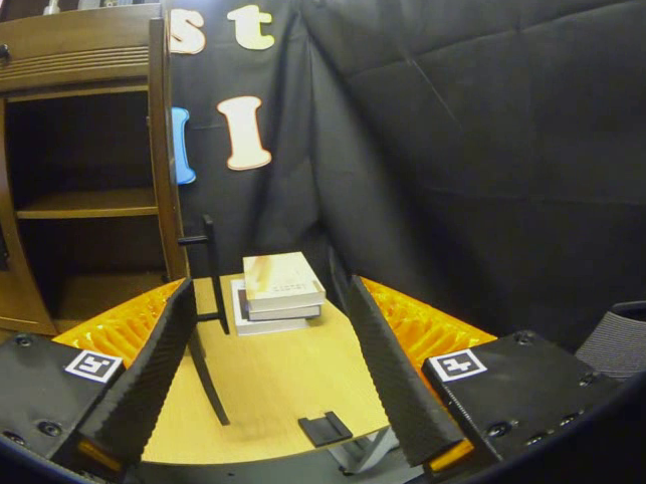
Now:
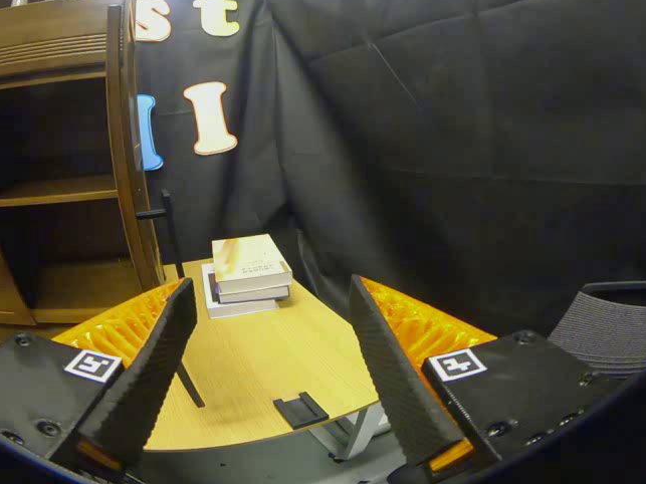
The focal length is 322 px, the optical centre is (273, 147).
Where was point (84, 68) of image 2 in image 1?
[120, 81]
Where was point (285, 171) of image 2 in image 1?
[319, 188]
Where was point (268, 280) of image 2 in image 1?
[300, 299]
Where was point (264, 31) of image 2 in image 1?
[299, 45]
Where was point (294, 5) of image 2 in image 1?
[330, 19]
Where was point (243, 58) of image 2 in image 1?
[278, 73]
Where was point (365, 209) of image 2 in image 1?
[399, 227]
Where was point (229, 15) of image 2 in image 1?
[264, 28]
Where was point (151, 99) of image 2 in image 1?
[185, 113]
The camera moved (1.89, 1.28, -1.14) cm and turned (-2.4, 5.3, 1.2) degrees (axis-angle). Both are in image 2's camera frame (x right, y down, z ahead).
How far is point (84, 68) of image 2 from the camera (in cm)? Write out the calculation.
Same point in image 1: (120, 81)
Lens distortion: too large to triangulate
Estimated depth ≈ 44.2 cm
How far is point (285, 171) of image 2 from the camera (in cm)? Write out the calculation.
Same point in image 1: (319, 188)
Lens distortion: small
With the camera's turn undone = (319, 188) rotated by (2.4, -5.3, -1.2) degrees = (289, 173)
Disparity in x = 289 - 285 = 4 px, too small to triangulate
Estimated depth ≈ 128.8 cm
